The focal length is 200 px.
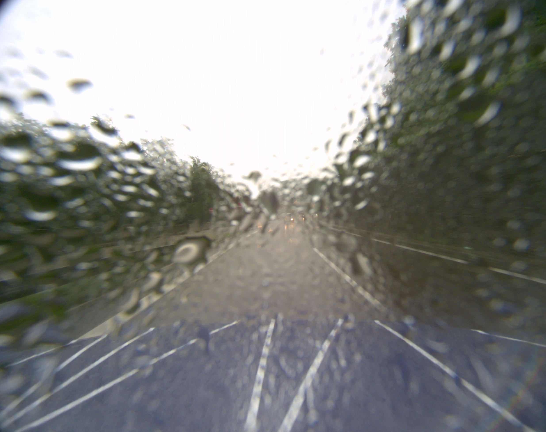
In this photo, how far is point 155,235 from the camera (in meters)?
17.9

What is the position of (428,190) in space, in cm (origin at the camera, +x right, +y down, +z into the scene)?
(811, -130, 1052)

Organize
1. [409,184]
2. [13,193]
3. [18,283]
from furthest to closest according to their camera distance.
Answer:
[13,193] > [409,184] > [18,283]

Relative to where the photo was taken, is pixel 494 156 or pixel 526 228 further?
pixel 494 156

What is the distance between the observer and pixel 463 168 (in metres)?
8.64

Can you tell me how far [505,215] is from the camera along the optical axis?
6487 millimetres

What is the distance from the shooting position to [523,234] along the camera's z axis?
5923 millimetres

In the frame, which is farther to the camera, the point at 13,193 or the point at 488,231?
the point at 13,193

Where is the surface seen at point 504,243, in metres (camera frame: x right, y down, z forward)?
(7.30, 0.86, 6.32)

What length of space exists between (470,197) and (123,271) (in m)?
11.9

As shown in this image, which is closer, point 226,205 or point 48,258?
point 48,258

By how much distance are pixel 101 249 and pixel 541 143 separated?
773 inches

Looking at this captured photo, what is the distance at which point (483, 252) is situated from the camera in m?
6.92

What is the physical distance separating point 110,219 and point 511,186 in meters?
30.2

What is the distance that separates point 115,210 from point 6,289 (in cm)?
2010

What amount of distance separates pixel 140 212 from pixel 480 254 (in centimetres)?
2820

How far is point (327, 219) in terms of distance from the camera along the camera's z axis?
35426mm

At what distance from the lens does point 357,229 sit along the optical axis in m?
18.3

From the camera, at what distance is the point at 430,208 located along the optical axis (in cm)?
1008

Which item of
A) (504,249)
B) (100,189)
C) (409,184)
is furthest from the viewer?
(100,189)

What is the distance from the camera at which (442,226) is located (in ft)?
29.2

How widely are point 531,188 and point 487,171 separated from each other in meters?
1.64

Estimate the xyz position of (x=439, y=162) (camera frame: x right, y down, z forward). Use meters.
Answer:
(8.38, -2.67, 10.18)
